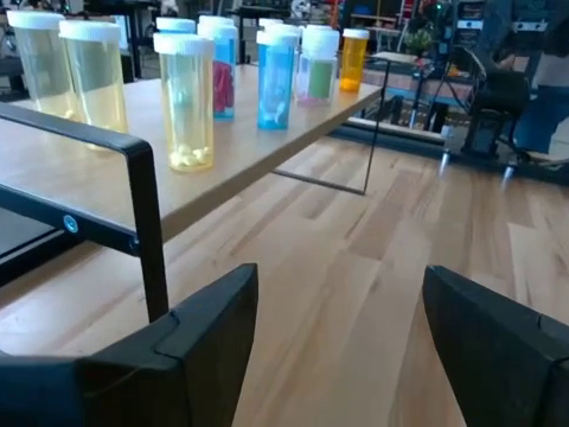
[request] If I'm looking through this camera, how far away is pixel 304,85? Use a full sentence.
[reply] Measured from the camera, pixel 304,85 is 35.1cm away.
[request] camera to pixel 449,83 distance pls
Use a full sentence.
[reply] From the look of it, pixel 449,83 is 164.0cm from the camera.
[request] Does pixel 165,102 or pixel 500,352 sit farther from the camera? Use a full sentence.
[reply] In terms of distance to the camera, between pixel 165,102 and pixel 500,352 the larger belongs to pixel 165,102.
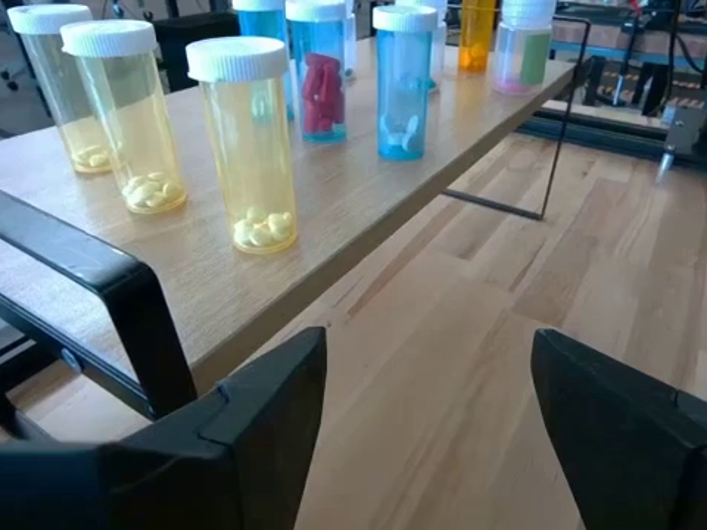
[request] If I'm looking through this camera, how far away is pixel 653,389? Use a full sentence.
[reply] Measured from the camera, pixel 653,389 is 7.1cm away.
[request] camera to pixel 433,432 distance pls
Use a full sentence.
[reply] From the look of it, pixel 433,432 is 27.0cm from the camera.
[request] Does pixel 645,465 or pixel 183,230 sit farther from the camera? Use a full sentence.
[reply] In terms of distance to the camera, between pixel 645,465 and pixel 183,230 the larger belongs to pixel 183,230.
